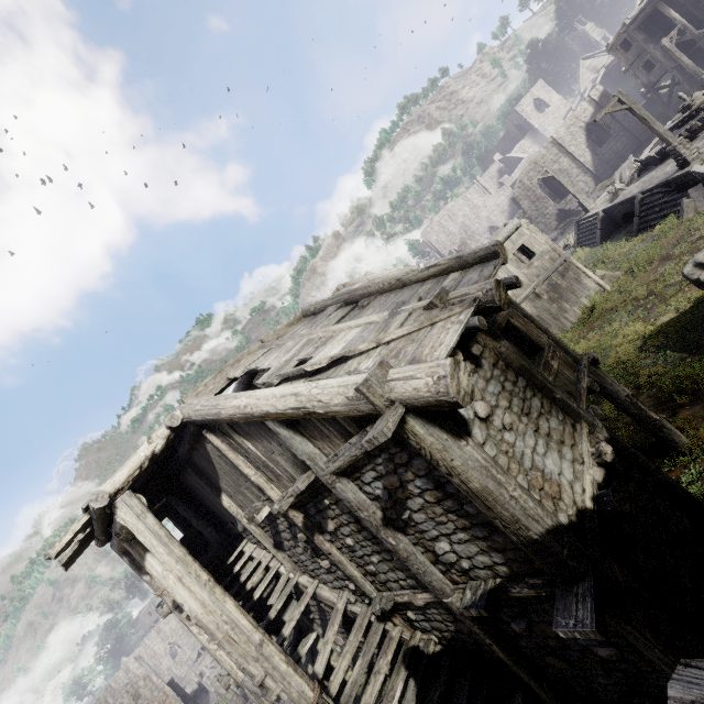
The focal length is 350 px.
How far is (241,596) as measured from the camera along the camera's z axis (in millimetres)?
9141

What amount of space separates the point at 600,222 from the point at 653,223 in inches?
227

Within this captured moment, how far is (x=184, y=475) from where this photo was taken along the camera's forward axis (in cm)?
1057

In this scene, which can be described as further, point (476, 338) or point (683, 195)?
point (683, 195)

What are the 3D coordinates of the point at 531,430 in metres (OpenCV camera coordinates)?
(2.71, 1.19, 5.31)

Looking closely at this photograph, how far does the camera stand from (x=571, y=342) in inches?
640

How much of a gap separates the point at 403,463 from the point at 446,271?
4.82 m

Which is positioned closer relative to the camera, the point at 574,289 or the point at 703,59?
the point at 574,289

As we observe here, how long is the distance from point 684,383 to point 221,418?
11.0m

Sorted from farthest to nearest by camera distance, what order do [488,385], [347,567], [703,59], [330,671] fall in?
[703,59] → [330,671] → [347,567] → [488,385]

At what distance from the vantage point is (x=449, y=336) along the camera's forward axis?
4.96 meters

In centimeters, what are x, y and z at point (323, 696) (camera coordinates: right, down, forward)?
(-51, 623, 636)

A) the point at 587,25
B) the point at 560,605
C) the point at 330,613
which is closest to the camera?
the point at 560,605

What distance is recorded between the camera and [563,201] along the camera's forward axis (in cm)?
3962

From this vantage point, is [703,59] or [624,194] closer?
[624,194]

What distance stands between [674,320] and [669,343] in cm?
115

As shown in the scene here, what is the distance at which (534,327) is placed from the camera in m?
7.71

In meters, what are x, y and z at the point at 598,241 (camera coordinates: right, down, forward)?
(16.68, -7.47, 23.78)

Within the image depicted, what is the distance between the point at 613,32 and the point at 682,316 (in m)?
102

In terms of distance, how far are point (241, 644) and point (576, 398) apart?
7.62m

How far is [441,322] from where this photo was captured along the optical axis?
556 centimetres

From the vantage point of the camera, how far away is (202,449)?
8.72 metres

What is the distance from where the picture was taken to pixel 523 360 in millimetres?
6121
